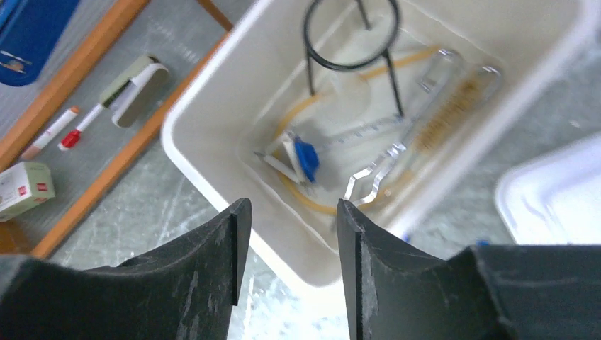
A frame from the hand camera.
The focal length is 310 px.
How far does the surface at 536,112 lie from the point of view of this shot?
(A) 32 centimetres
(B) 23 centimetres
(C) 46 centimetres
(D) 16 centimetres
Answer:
A
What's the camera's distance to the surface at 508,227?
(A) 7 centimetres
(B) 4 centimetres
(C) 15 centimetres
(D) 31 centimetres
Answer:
D
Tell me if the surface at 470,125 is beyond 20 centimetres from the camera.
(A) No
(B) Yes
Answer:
B
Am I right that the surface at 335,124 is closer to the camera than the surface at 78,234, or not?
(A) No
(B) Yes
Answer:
B
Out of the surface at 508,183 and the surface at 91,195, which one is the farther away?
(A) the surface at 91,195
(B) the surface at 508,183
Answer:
A
